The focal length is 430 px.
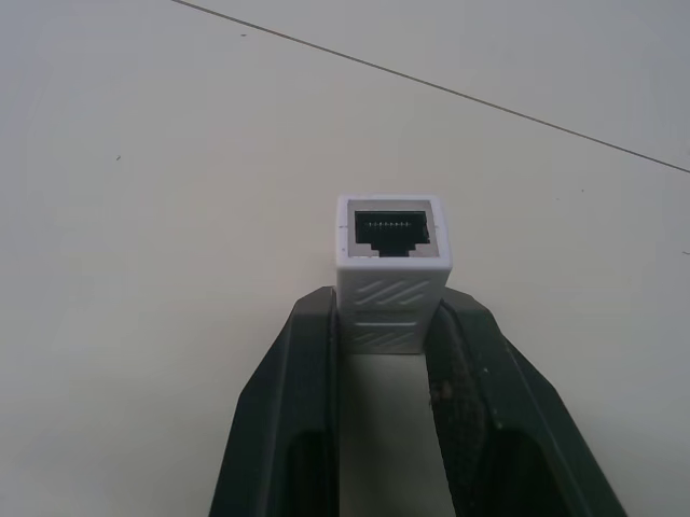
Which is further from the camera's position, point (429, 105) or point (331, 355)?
point (429, 105)

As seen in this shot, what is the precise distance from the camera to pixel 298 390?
0.062 metres

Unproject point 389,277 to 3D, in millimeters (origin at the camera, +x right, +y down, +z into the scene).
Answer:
(8, 3, 75)

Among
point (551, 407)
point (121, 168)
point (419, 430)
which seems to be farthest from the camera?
point (121, 168)

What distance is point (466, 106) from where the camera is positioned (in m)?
0.156

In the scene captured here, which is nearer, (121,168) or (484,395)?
(484,395)

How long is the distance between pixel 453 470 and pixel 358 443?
2.2cm

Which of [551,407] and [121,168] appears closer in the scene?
[551,407]

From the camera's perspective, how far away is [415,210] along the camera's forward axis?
80mm

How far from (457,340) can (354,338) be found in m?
0.026

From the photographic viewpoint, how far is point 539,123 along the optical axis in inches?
6.06

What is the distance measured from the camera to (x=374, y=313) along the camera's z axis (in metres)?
0.084

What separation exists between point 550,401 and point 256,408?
0.043m

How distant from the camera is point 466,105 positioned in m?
0.157

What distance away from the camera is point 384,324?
0.283ft

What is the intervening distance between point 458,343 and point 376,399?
29 mm

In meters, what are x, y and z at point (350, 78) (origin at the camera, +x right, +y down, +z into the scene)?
(0.002, -0.069, 0.161)

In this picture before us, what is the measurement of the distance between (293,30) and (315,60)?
2.3 centimetres

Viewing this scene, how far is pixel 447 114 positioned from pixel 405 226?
0.294 feet

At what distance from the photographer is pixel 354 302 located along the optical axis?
0.266 feet

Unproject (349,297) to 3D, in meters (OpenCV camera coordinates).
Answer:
(0.001, 0.007, 0.080)

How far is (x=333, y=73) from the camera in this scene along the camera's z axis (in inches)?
6.35

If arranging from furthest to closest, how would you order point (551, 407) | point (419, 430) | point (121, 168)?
point (121, 168) > point (419, 430) > point (551, 407)
